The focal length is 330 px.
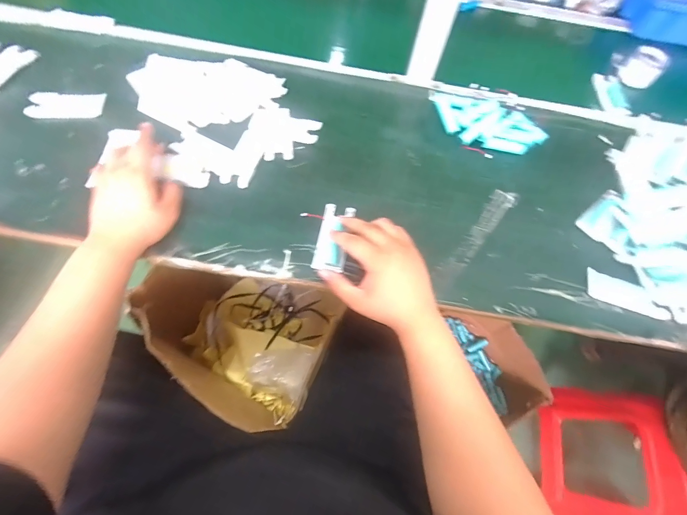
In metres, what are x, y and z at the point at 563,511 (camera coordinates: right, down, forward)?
(0.544, 0.627, 0.824)

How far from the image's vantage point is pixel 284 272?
0.45 m

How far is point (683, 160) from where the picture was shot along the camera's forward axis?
0.53 m

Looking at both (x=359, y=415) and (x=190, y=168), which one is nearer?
(x=190, y=168)

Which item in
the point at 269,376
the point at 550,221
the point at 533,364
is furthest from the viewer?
the point at 533,364

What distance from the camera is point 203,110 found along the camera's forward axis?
0.53m

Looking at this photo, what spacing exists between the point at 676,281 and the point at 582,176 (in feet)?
0.66

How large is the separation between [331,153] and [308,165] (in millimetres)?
43

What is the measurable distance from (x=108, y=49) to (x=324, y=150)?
42.4cm

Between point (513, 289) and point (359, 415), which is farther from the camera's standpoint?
point (359, 415)

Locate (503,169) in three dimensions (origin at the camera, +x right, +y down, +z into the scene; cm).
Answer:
(26.4, -14.5, 55.0)

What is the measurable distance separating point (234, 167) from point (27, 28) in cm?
44.7

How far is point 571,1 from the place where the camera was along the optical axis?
2.543 feet

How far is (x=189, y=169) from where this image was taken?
1.605ft

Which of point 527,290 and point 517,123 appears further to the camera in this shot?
point 517,123

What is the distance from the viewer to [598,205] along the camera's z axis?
20.18 inches

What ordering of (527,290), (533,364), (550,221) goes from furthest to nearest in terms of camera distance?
(533,364)
(550,221)
(527,290)

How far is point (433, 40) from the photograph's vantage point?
0.53 m

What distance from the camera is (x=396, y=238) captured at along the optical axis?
0.41 meters

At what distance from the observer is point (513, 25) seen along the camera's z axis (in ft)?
2.82

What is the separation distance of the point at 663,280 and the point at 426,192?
34.4 cm

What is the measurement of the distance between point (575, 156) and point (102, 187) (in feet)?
2.37

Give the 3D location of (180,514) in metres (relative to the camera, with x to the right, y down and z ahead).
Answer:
(-0.142, 0.225, 0.292)
